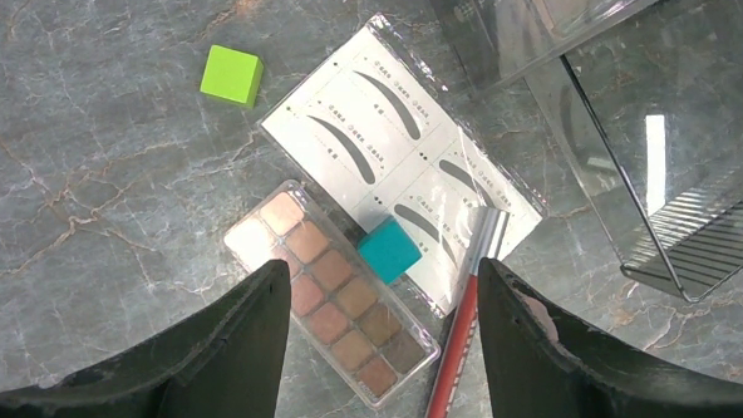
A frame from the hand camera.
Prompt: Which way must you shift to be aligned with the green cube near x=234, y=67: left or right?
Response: Left

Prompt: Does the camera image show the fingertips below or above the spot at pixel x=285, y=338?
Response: Above

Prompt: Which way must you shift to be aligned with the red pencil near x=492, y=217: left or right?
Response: Right

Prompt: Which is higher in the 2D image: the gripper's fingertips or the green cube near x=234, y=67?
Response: The green cube near x=234, y=67

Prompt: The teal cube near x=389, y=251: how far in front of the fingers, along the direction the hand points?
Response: 8.1 centimetres

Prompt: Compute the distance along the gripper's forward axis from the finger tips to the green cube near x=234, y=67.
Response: 14.7 centimetres

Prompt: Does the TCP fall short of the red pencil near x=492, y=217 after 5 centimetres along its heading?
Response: Yes

